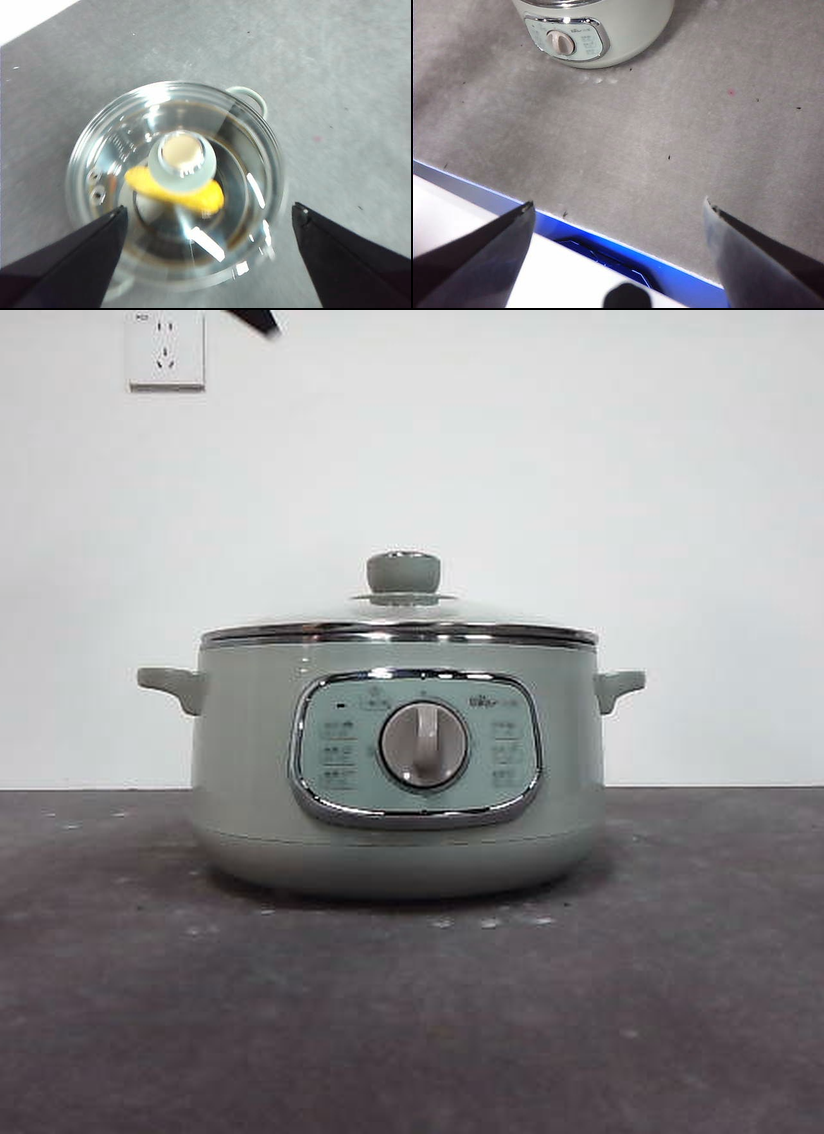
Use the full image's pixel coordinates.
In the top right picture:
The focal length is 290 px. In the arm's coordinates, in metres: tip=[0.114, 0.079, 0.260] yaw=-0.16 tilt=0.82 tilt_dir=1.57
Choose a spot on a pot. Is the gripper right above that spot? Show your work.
Pot: pixel (632, 38)
Where the gripper would land: (657, 265)
Error right in the picture ~ -0.019 m
Error up in the picture ~ 0.295 m
Picture right, in the arm's axes = (cos(yaw), sin(yaw)) = (cos(-0.16), sin(-0.16)) = (0.987, -0.159)
Picture up, in the arm's axes = (-sin(yaw), cos(yaw)) = (0.159, 0.987)
Move = error right * picture right + error up * picture up = -0.019 * (0.987, -0.159) + 0.295 * (0.159, 0.987) = (0.028, 0.294) m
Target = tip + move = (0.114, 0.079) + (0.028, 0.294) = (0.142, 0.373) m
Distance to move = sqrt(0.028**2 + 0.294**2) = 0.295 m
Lined up (within 0.02 m)? 0.295 >= 0.02, so no
